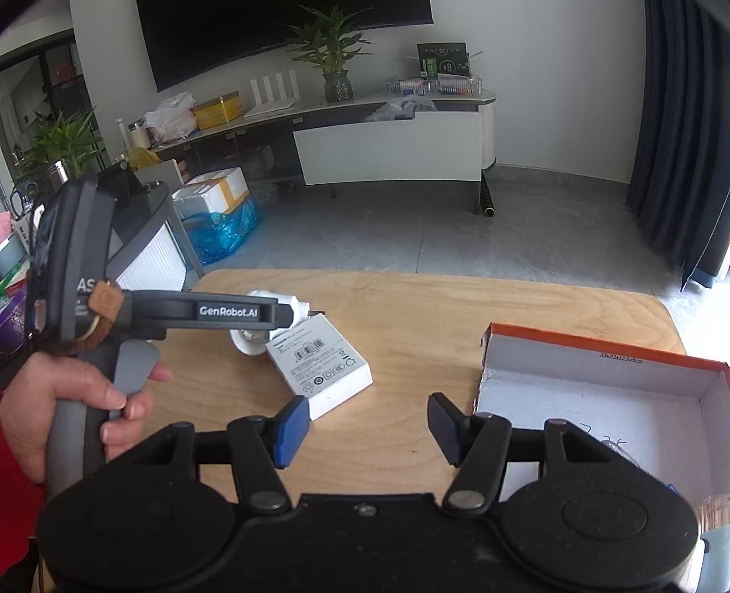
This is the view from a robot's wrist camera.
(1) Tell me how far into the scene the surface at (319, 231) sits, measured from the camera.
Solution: ~1.27 metres.
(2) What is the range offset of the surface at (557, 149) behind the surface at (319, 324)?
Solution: ~0.94 metres.
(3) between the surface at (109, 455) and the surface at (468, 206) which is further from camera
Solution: The surface at (468, 206).
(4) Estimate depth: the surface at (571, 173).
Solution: ~1.28 metres.
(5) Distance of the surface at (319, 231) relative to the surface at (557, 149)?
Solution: ~1.14 metres.
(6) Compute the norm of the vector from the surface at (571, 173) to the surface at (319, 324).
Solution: ~1.56 metres.
